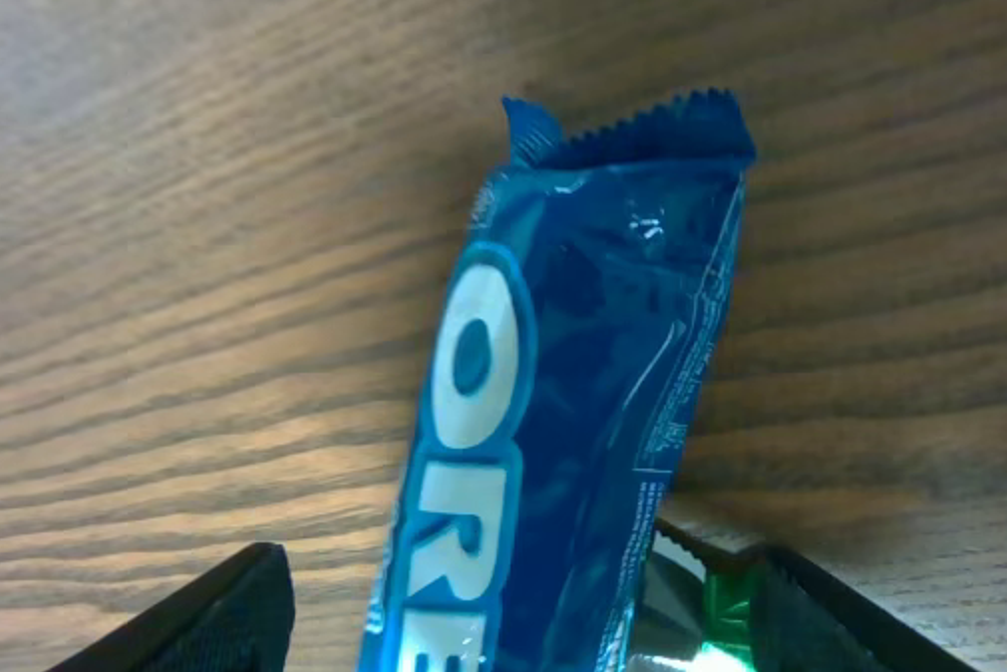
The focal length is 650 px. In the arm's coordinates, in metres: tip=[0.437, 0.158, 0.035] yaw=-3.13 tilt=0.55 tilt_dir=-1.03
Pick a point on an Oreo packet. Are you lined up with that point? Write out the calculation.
Oreo packet: at (569, 389)
Spot straight below the gripper: (515, 570)
Error right in the image ≈ 0.007 m
Error up in the image ≈ 0.028 m
Image right, in the arm's axes = (cos(yaw), sin(yaw)) = (cos(-3.13), sin(-3.13)) = (-1.000, -0.012)
Image up, in the arm's axes = (-sin(yaw), cos(yaw)) = (0.012, -1.000)
Move = error right * image right + error up * image up = 0.007 * (-1.000, -0.012) + 0.028 * (0.012, -1.000) = (-0.007, -0.028) m
Goal = tip + move = (0.437, 0.158) + (-0.007, -0.028) = (0.430, 0.130) m
Length of the move = sqrt((-0.007)^2 + (-0.028)^2) = 0.029 m
Lined up (within 0.02 m)? 0.029 >= 0.02, so no
